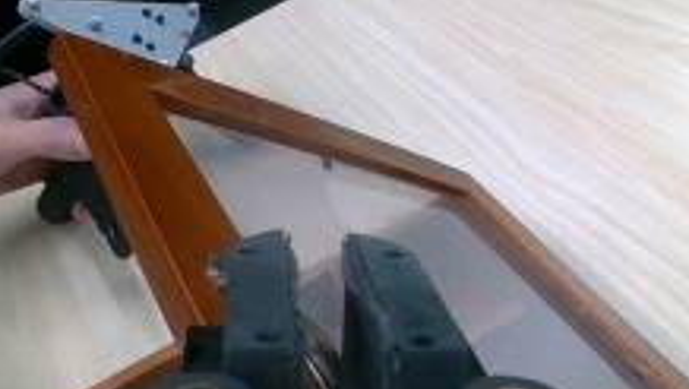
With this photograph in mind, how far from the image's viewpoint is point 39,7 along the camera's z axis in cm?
29.3

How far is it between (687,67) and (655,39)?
0.032 m

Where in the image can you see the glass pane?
(538, 314)

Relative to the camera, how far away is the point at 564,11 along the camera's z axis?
48.8cm

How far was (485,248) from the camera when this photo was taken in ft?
1.051

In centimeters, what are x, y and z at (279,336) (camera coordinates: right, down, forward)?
(-0.8, 1.7, 7.9)

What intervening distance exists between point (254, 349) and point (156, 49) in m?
0.276

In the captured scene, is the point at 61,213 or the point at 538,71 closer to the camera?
the point at 61,213

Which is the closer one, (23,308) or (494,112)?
(23,308)

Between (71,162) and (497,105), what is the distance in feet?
0.828

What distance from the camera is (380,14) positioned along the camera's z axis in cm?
52.3

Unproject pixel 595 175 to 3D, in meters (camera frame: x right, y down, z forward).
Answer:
(0.132, -0.009, 0.386)

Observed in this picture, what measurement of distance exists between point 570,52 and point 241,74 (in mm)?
219

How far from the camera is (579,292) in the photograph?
295mm

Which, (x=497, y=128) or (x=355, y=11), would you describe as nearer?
(x=497, y=128)

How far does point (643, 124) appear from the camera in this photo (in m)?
0.406

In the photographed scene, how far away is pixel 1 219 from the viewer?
43.9cm

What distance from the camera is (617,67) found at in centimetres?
44.1
